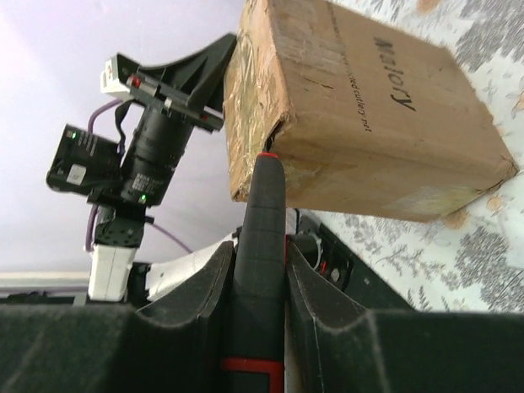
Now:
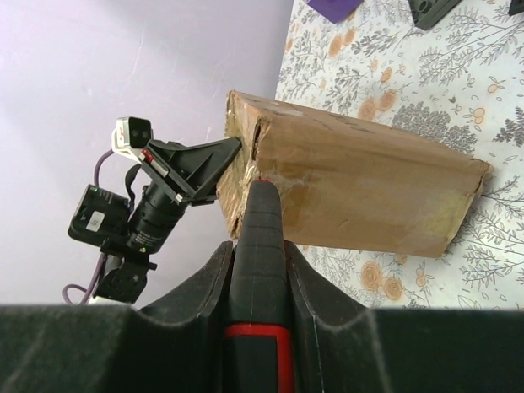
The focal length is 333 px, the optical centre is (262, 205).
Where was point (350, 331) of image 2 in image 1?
on the gripper
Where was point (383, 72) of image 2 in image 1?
out of view
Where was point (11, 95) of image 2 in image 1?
[23, 17]
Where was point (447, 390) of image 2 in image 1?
on the gripper
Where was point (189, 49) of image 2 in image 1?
out of view
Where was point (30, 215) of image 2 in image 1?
hidden
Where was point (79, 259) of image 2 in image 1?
hidden
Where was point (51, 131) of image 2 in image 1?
[69, 58]
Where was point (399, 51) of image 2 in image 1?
out of view
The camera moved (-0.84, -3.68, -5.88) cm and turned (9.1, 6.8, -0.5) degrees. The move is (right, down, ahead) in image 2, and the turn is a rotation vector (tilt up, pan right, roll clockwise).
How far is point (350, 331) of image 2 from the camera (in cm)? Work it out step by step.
Match in image 1: it moves with the camera, so can't triangulate
Estimated depth ~ 4.3 cm
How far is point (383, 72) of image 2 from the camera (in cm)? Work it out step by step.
Match in image 1: out of view, so can't triangulate
Estimated depth ~ 46.5 cm
